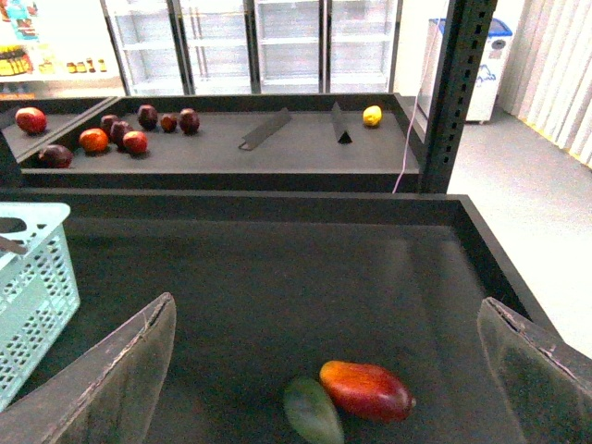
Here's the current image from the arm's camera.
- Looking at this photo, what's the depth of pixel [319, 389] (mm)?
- approximately 479 mm
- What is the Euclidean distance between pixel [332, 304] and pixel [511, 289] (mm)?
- approximately 295 mm
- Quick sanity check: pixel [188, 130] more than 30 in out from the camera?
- yes
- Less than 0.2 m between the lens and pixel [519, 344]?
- yes
